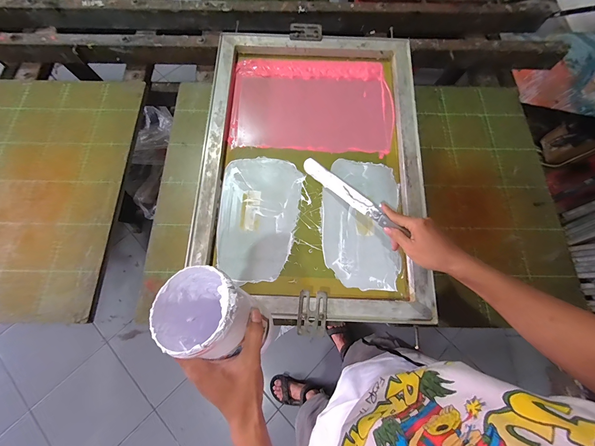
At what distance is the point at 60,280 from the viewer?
1.801 feet

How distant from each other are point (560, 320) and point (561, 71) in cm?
148.9

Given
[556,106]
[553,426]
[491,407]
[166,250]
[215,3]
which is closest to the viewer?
[553,426]

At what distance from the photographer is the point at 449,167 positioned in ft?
2.147

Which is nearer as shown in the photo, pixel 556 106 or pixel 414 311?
pixel 414 311

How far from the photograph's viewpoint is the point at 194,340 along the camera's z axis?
0.357 m

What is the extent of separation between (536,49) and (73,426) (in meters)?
2.204

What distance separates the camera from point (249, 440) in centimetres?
31.0

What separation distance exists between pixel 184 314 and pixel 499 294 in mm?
441

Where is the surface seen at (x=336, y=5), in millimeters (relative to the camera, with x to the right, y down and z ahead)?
(108, -606, 766)

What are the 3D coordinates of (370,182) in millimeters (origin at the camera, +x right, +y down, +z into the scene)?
(162, -91, 612)

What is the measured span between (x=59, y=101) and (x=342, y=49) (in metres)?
0.732

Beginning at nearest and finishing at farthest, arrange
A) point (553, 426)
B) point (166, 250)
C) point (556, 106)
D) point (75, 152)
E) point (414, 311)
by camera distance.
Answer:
point (553, 426) → point (414, 311) → point (166, 250) → point (75, 152) → point (556, 106)

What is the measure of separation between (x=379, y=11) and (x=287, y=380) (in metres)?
1.458

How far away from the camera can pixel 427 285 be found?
52.3 cm

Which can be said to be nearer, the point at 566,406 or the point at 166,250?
the point at 566,406

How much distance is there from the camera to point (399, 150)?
616mm

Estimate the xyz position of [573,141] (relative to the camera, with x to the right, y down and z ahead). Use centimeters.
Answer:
(139.6, -41.5, 138.8)

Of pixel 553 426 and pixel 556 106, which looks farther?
pixel 556 106

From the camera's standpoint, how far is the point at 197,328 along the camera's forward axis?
0.369m

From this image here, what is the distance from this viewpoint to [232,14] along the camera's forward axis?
764mm

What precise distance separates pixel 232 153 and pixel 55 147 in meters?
0.429

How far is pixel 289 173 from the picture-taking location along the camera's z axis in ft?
2.019
